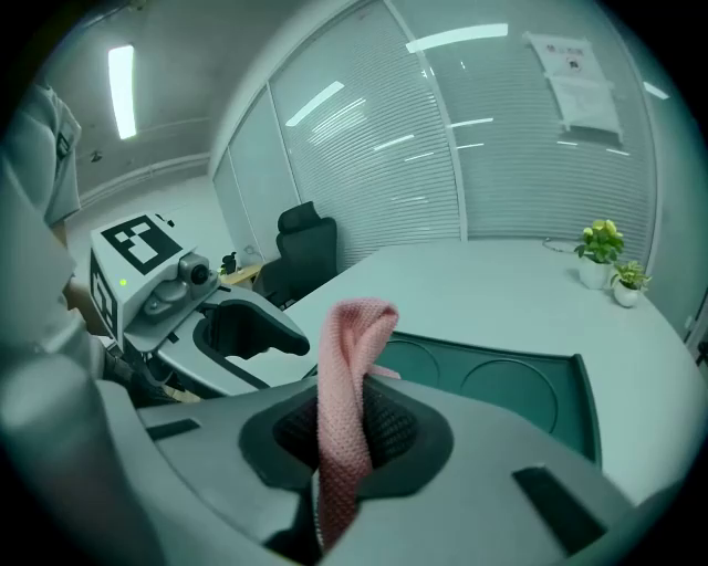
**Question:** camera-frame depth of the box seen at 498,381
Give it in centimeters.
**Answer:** approximately 9.7 cm

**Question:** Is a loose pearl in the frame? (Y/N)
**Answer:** N

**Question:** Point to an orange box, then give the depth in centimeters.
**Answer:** not in view

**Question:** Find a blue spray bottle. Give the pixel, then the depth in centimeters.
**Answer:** no blue spray bottle in this image

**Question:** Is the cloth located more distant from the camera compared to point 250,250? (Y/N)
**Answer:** N

